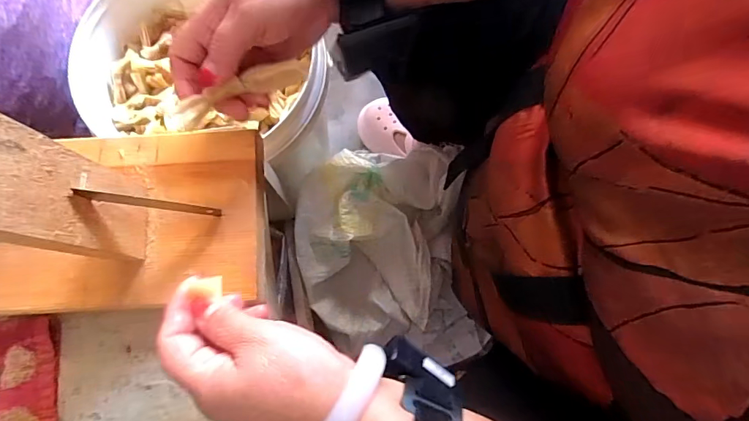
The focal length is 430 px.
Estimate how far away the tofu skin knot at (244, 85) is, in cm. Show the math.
Opposite edges: (165, 123), (308, 61)
True size ≈ 11.3 cm
Size in the image = sqrt((308 - 165)^2 + (123 - 61)^2) = 156 px
Depth = focal length * true size / size in the image = 430 * 11.3 / 156 = 31.1 cm
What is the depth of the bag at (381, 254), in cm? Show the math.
Opposite edges: (446, 147), (446, 366)
True size ≈ 30.0 cm
Size in the image = 366 - 147 = 219 px
Depth = focal length * true size / size in the image = 430 * 30.0 / 219 = 58.9 cm
